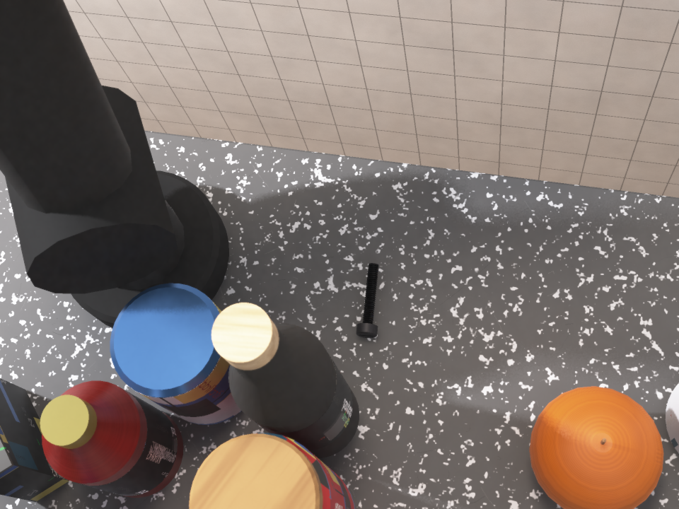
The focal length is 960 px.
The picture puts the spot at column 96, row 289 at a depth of 25 inches.
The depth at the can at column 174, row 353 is 23 inches.
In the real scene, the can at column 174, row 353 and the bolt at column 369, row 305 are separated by 6 inches, point to point.
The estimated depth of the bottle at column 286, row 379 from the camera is 20 inches.
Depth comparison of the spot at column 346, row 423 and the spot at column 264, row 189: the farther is the spot at column 264, row 189.
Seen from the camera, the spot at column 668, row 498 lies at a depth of 25 inches.
